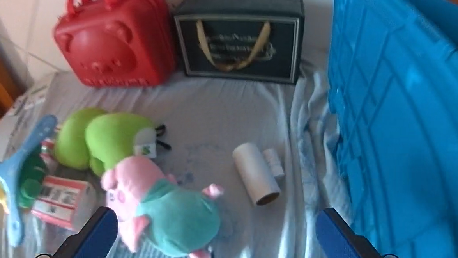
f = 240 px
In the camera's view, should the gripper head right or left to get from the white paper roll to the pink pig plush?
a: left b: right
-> a: left
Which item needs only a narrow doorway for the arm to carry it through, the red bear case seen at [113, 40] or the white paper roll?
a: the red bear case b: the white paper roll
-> b: the white paper roll
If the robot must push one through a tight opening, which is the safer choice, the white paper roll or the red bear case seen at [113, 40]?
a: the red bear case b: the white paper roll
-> b: the white paper roll
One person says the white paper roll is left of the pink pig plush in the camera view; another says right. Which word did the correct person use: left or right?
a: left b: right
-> b: right
